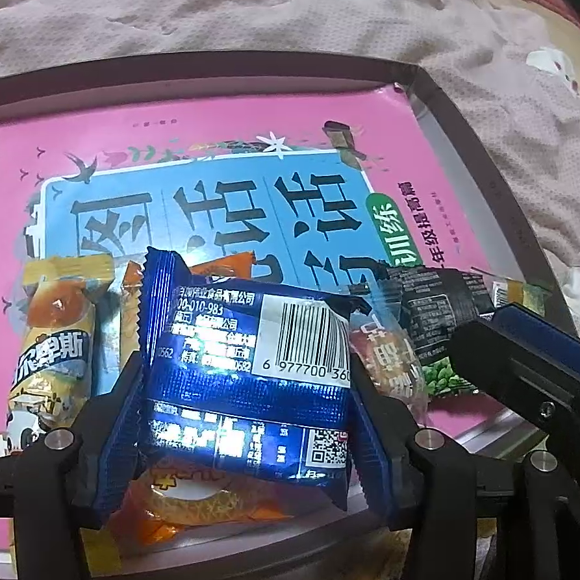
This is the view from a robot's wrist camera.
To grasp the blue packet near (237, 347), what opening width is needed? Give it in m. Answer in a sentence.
The blue packet near (237, 347) is roughly 0.036m across.
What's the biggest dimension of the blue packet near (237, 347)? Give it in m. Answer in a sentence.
At its longest, the blue packet near (237, 347) measures roughly 0.058m.
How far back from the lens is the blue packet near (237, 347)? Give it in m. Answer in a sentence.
The distance between the lens and the blue packet near (237, 347) is 0.101m.
